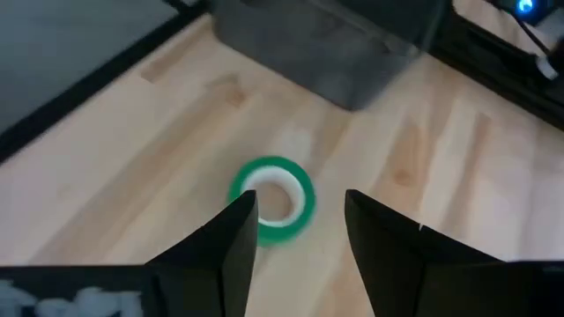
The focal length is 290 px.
how much distance between gripper fingers and the dark grey box at x=326, y=53
Tell me briefly.
16.6 cm in a straight line.
how far ahead along the gripper direction is the green tape roll at x=274, y=202
Tell me briefly.
9.8 cm along the approach axis.
In order to align with the green tape roll at x=274, y=202, should the arm translate left or right? Answer in a sentence.
For the green tape roll at x=274, y=202, it's left.
